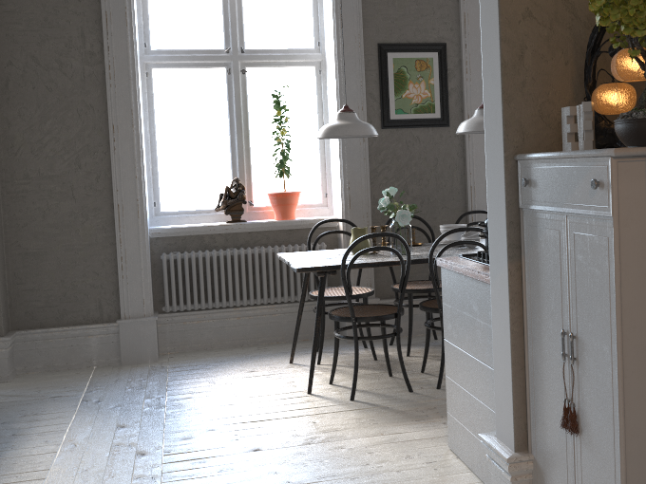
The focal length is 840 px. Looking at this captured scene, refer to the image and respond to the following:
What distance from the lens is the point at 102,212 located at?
582 cm

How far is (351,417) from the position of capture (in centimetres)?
433

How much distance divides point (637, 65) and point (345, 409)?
2.65 m

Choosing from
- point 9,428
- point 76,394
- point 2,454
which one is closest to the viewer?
point 2,454

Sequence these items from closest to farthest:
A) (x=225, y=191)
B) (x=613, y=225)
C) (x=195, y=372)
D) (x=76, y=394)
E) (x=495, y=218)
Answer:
(x=613, y=225) < (x=495, y=218) < (x=76, y=394) < (x=195, y=372) < (x=225, y=191)

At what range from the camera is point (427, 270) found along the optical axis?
6.23 meters

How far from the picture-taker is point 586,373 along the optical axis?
2342mm

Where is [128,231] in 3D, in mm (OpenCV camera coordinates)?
(-1304, -77, 5833)

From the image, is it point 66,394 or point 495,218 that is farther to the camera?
point 66,394

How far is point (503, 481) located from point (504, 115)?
1249 mm

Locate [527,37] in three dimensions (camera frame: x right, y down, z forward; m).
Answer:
(0.67, -0.67, 2.70)

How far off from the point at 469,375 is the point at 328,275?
118 inches

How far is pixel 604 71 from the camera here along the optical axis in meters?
2.76

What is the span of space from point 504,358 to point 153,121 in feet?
13.3

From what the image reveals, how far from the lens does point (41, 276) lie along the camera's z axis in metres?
5.79

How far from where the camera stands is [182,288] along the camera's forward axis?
20.2ft

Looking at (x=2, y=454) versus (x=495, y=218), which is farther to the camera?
(x=2, y=454)

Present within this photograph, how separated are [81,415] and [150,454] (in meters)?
0.92

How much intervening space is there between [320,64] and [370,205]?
3.87 ft

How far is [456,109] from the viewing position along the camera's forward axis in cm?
617

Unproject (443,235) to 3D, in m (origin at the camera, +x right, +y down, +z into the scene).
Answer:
(0.66, -0.03, 4.59)

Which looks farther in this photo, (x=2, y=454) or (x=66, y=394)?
(x=66, y=394)

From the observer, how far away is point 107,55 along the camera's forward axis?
18.8ft
